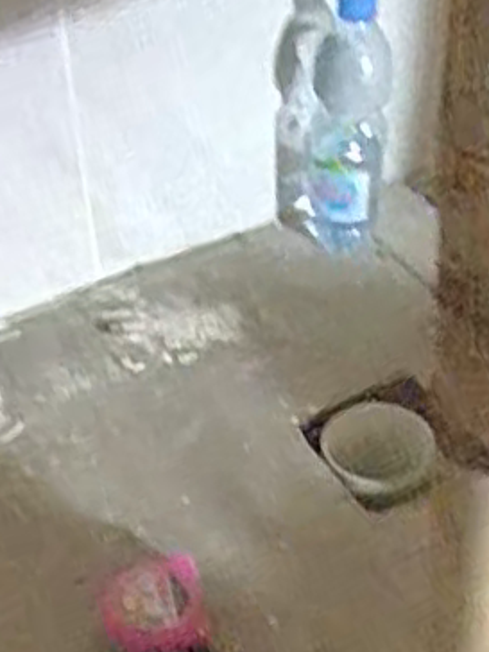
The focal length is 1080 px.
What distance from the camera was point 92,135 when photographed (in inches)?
37.50

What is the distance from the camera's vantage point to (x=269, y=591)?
739mm

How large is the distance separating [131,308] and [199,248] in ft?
0.386

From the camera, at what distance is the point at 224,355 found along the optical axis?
3.042 feet

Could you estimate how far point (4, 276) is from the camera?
96.9 centimetres

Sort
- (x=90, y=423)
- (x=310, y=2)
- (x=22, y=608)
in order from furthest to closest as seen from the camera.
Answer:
1. (x=310, y=2)
2. (x=90, y=423)
3. (x=22, y=608)

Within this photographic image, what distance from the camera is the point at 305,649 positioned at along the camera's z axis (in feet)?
2.274

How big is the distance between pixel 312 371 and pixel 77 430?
19.9cm

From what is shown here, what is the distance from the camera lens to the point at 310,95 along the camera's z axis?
100.1 centimetres

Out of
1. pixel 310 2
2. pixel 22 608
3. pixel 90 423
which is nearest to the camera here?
pixel 22 608

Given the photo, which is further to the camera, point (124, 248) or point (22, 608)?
point (124, 248)

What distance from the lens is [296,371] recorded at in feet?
2.967

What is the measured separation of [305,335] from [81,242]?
0.713 feet

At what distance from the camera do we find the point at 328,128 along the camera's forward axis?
0.990 metres

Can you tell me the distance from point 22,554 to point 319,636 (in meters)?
0.238

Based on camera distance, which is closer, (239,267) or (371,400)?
(371,400)

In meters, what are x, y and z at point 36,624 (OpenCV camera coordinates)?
(-0.147, 0.210, 0.751)

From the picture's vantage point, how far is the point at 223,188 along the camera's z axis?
1037 millimetres

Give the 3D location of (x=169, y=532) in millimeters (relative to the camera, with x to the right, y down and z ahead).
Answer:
(-55, 150, 775)

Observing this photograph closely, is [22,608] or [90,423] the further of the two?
[90,423]

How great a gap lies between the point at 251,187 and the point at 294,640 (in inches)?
19.22

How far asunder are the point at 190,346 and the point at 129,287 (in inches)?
3.69

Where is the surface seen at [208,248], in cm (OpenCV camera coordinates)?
(-3.3, -7.3, 104.0)
